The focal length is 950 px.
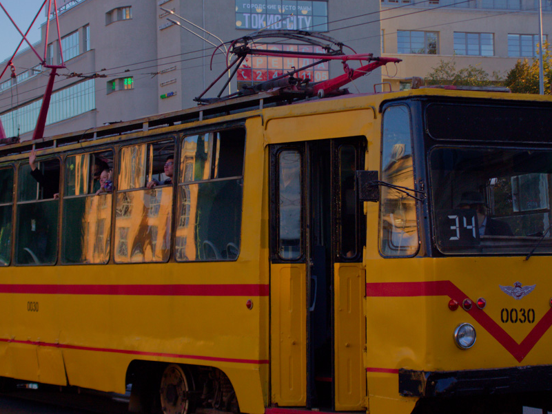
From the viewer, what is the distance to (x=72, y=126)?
57049mm

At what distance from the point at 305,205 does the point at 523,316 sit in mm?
1959

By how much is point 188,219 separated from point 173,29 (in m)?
45.2

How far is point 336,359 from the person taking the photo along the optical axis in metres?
7.66

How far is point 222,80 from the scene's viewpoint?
165ft

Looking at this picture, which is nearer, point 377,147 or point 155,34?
point 377,147

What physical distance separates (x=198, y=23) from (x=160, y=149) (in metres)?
45.4

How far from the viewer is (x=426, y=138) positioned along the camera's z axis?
7.27 m

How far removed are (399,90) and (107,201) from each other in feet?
12.4

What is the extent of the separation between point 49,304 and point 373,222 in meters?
4.78

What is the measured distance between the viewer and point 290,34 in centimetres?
950

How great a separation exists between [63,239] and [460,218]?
5.06m

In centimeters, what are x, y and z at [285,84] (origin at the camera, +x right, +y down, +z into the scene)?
(9, -113, 870)

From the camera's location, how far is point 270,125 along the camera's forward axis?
8185mm

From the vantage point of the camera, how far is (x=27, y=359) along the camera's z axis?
1112 centimetres

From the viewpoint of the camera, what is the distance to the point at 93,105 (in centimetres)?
5583

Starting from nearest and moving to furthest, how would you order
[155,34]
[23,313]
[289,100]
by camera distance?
[289,100]
[23,313]
[155,34]

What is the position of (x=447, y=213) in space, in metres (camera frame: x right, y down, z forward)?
(1.30, 0.05, 7.22)

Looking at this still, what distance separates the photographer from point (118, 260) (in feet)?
32.0

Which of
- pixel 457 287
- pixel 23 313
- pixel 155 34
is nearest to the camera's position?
pixel 457 287

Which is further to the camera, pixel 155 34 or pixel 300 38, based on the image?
pixel 155 34

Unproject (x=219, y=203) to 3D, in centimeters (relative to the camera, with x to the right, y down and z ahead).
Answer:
(-51, -3, 856)

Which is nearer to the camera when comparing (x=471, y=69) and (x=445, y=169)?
(x=445, y=169)
